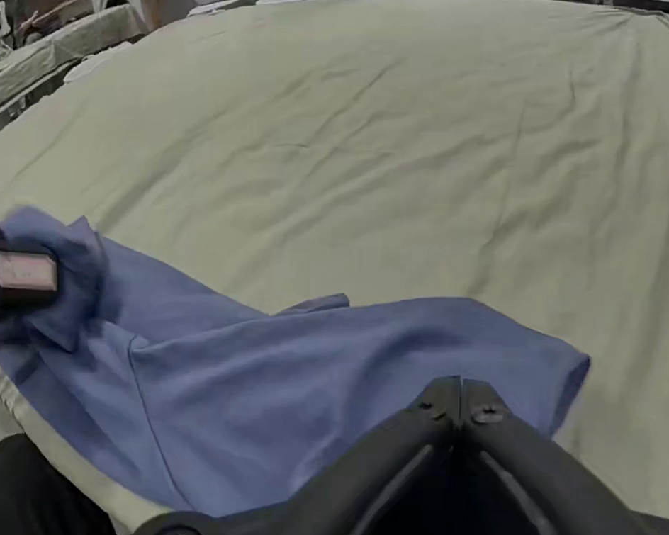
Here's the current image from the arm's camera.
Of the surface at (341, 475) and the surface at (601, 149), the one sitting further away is the surface at (601, 149).
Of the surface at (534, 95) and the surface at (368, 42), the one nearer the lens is the surface at (534, 95).
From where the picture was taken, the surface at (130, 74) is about 32 inches away.
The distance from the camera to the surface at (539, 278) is 9 inches.
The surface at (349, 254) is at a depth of 11 inches.
